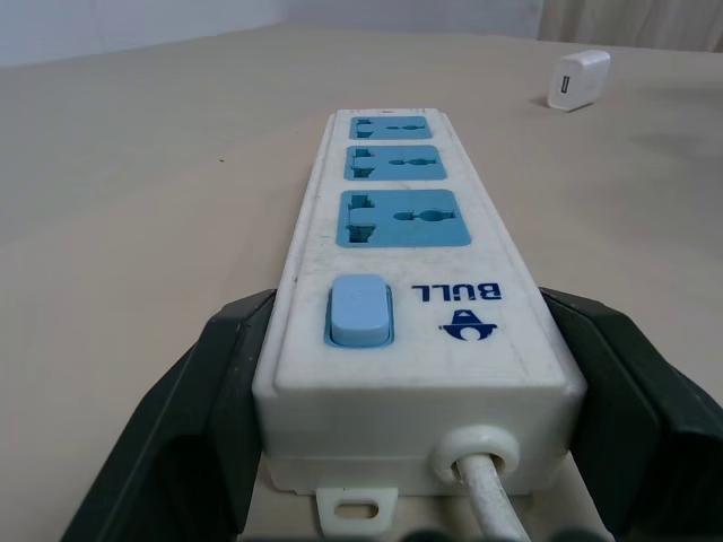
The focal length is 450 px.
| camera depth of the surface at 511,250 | 0.105 m. |
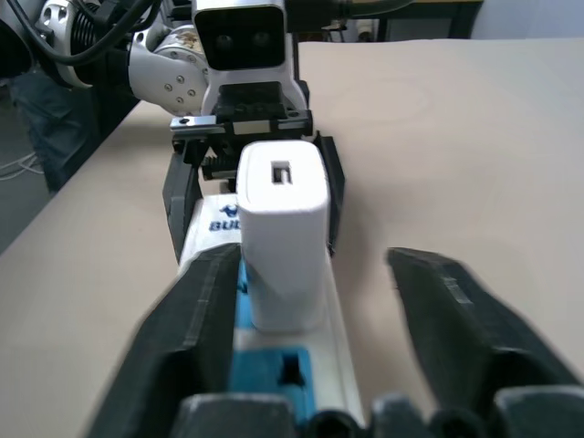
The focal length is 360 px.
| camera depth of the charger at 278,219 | 0.096 m. |
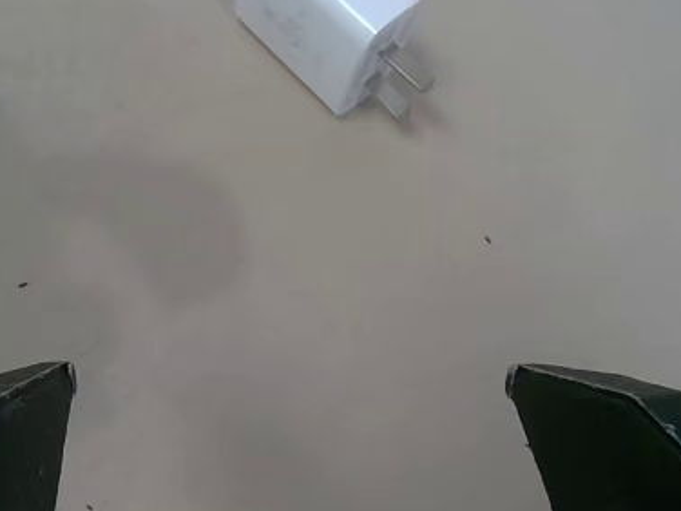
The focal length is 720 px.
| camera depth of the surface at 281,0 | 0.208 m. |
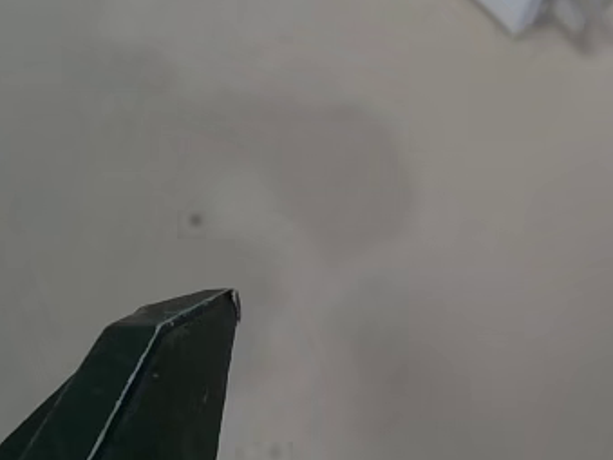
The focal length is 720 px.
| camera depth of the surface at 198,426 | 0.086 m. |
